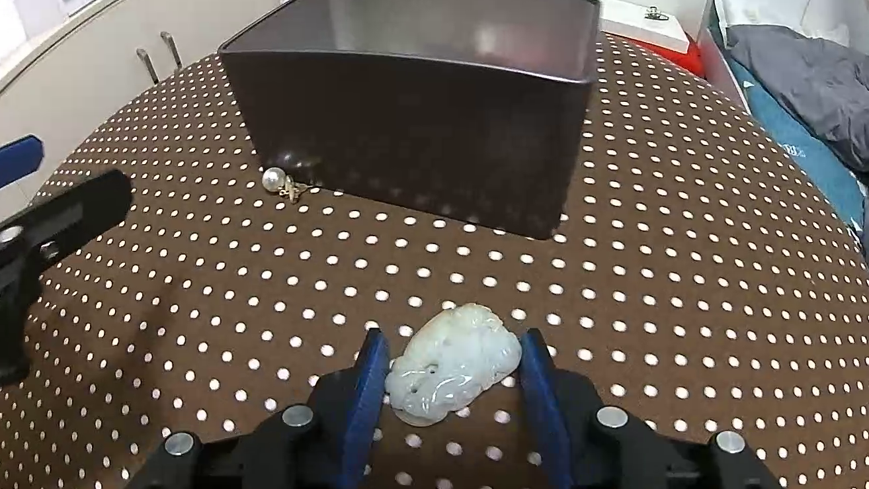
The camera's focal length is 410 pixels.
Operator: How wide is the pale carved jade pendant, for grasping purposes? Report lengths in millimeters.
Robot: 27 millimeters
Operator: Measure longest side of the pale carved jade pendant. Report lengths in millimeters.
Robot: 41 millimeters
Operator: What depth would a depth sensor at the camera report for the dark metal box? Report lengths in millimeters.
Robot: 134 millimeters
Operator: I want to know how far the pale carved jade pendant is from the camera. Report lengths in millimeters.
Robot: 115 millimeters
